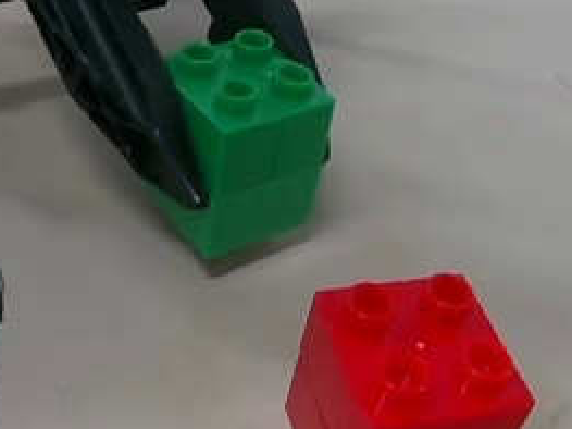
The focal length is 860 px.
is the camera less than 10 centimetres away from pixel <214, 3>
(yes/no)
no
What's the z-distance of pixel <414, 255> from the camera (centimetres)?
22.4 centimetres
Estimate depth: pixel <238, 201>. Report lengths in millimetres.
191 millimetres
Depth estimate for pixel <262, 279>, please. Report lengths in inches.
8.2 inches
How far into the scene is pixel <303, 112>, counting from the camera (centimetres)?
18.6 centimetres
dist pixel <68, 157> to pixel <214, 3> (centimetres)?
5.7 centimetres
